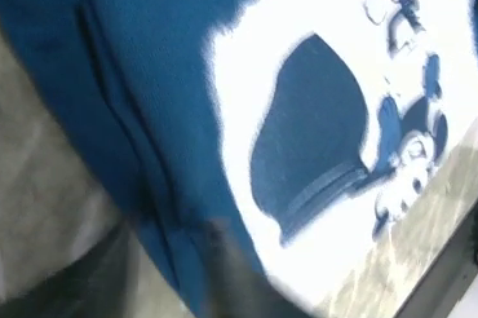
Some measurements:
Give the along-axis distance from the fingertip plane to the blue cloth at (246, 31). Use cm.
4.0 centimetres more.
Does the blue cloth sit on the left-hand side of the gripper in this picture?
No.
